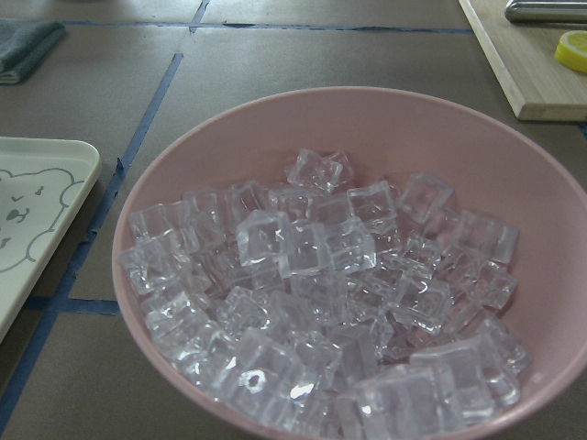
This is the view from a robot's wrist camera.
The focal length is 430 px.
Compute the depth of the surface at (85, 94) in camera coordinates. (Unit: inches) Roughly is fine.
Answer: 17 inches.
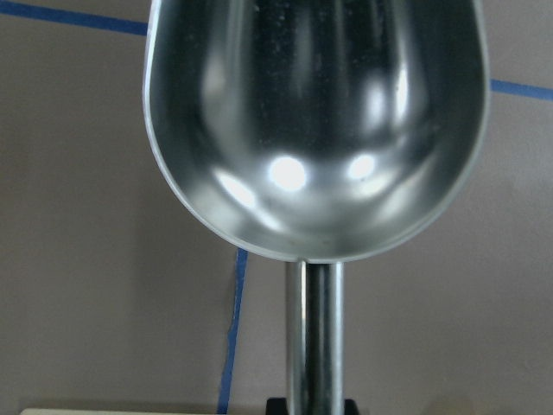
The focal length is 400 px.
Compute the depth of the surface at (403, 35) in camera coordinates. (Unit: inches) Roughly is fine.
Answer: 6 inches.
